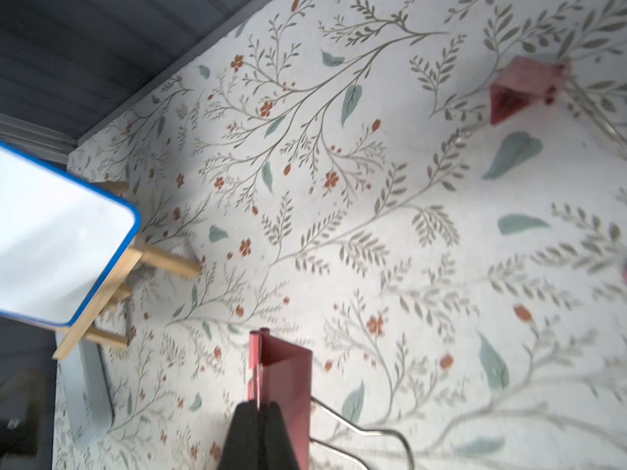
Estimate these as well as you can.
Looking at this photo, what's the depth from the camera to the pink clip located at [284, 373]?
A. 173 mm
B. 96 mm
B. 96 mm
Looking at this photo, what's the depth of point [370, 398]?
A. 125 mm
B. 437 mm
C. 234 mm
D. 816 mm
C. 234 mm
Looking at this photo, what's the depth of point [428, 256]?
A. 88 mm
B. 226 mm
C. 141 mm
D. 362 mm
B. 226 mm
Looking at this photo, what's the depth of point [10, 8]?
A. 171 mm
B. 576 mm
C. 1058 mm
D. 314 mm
D. 314 mm
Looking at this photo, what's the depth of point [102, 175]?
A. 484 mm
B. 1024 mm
A. 484 mm
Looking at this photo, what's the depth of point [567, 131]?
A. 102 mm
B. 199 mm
B. 199 mm
